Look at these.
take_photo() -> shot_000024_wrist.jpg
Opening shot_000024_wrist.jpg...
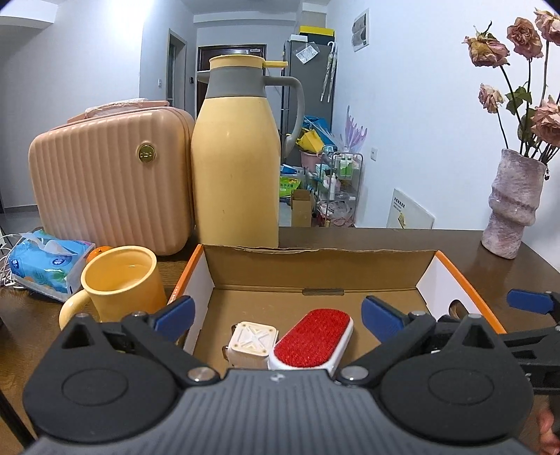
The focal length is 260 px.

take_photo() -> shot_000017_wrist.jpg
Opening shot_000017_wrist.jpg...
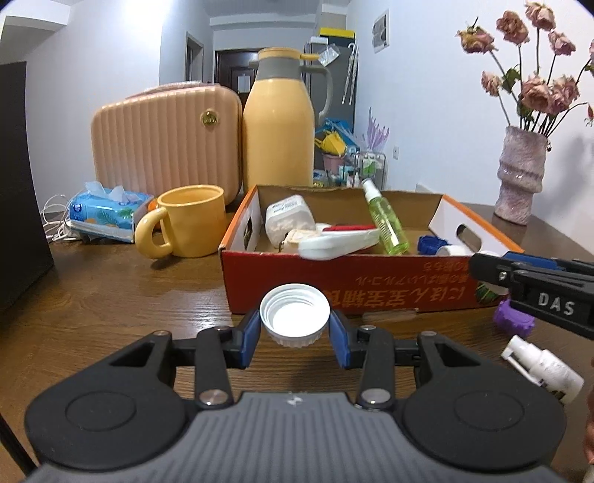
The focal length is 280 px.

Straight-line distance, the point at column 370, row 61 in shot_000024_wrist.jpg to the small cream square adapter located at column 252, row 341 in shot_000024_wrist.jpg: 2.05 metres.
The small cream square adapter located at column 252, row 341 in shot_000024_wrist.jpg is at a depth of 0.23 metres.
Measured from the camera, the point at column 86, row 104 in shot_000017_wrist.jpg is 1.99 metres away.
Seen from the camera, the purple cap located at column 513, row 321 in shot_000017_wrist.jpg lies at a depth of 0.22 metres.
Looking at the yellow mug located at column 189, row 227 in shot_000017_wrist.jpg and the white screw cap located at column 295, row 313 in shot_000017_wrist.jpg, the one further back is the yellow mug.
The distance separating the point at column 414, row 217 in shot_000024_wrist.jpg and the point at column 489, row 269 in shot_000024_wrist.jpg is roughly 0.85 metres.
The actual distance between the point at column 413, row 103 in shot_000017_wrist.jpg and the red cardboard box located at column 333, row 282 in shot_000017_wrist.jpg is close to 1.70 metres.
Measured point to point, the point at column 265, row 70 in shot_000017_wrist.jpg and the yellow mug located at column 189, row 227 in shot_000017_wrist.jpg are 0.32 metres apart.
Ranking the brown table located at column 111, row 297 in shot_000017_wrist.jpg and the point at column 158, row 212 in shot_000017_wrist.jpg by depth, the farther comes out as the point at column 158, row 212 in shot_000017_wrist.jpg.
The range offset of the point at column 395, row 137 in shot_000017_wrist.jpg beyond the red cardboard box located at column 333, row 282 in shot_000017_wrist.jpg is 1.56 metres.
